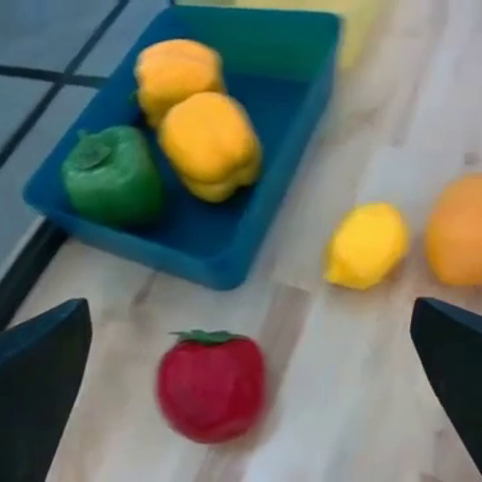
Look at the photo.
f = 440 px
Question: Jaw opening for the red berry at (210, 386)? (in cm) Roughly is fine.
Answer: 6 centimetres

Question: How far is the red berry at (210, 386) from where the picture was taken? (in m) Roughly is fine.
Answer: 0.23 metres

